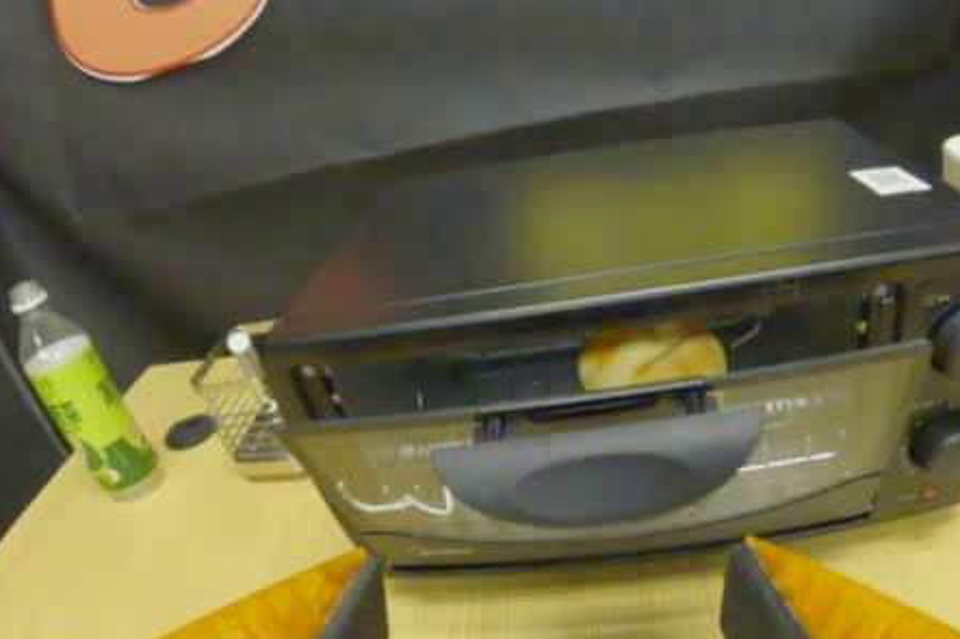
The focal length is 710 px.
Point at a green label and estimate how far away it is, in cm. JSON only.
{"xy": [74, 388], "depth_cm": 42.6}
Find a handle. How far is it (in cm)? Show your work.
Position in the image: (605, 475)
Opposite edges: (454, 494), (748, 455)
Size in the image = √((748 - 454)² + (494 - 455)²) = 297 px
Real size ≈ 10.0 cm
Distance = focal length × real size / size in the image = 710 × 10.0 / 297 = 23.9 cm
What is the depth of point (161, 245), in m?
0.668
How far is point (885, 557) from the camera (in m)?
0.314
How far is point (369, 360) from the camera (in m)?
0.270
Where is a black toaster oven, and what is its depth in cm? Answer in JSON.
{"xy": [750, 252], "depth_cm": 26.3}
